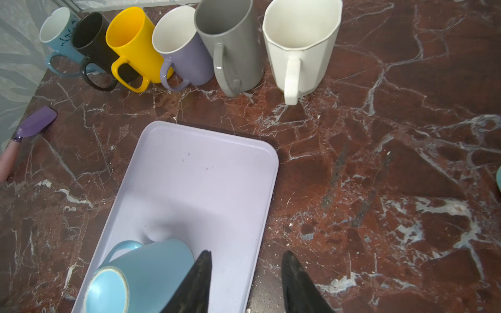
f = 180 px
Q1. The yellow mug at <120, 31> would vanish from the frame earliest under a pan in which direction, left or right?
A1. right

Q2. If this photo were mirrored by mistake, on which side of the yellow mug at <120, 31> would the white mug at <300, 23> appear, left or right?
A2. left

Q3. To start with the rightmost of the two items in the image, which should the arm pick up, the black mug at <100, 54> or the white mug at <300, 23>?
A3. the white mug

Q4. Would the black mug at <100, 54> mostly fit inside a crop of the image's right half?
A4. no

